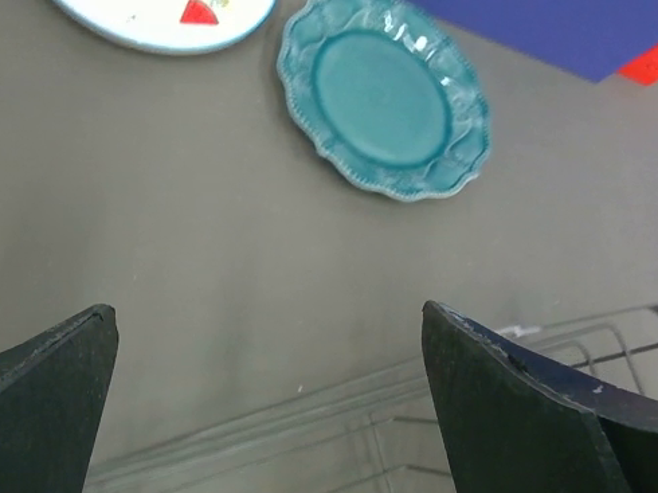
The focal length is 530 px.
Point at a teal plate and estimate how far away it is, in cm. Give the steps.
Location: (386, 98)
Endpoints: (299, 10), (469, 180)
Apparent span = sqrt((469 - 299)^2 + (180 - 10)^2) = 240 px
Actual span: about 20.0 cm
Depth = focal length * actual span / apparent span = 530 * 20.0 / 240 = 44.2 cm
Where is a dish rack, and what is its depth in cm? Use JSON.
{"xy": [329, 478], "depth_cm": 34.6}
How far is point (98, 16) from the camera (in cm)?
37.9
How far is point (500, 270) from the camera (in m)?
0.45
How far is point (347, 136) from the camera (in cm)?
42.7
